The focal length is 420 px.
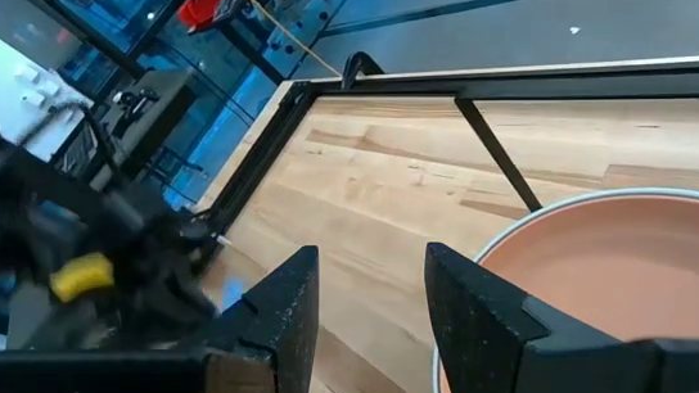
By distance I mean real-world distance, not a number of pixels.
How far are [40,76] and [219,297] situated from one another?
2763 mm

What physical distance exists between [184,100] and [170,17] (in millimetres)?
2620

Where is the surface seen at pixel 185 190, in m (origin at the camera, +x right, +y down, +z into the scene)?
(-1.282, -0.045, 3.192)

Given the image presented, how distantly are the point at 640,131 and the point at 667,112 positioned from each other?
24 millimetres

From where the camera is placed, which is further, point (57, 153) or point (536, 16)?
point (57, 153)

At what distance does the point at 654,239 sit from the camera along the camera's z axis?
0.219 meters

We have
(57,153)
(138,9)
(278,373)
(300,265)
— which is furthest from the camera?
(138,9)

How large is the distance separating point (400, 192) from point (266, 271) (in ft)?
0.727

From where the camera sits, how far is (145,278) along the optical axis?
30.7cm

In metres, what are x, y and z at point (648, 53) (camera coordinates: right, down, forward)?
(0.971, -0.467, 1.371)

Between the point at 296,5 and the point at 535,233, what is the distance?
139.17 inches

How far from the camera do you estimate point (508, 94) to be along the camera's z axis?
46.4cm

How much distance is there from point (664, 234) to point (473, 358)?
195 millimetres

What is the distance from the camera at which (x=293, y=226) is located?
1.940 ft

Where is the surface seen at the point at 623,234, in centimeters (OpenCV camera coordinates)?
(14.8, 2.1, 23.0)

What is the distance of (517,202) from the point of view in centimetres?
38.8

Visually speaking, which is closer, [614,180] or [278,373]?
[278,373]

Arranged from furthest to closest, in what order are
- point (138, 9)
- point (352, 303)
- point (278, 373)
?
point (138, 9), point (352, 303), point (278, 373)

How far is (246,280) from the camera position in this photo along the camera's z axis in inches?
23.36

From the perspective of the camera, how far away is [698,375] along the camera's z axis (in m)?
0.036

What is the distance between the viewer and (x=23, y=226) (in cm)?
29.0

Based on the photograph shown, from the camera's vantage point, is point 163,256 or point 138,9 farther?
point 138,9

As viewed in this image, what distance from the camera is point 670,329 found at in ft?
0.667
